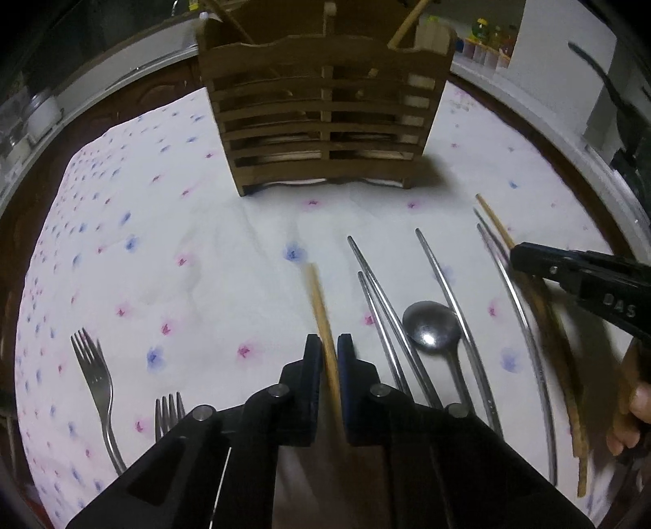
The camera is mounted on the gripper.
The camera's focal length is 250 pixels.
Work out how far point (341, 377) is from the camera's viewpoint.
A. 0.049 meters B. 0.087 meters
B

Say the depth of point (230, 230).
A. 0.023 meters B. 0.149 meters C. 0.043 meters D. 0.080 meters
B

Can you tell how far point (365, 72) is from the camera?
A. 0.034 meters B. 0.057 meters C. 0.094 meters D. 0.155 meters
C

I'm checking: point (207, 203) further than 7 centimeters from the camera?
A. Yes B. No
A

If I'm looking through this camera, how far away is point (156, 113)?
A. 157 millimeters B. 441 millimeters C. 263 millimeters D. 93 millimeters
C

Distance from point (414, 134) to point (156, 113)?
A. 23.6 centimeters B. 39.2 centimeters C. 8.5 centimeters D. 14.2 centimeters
B

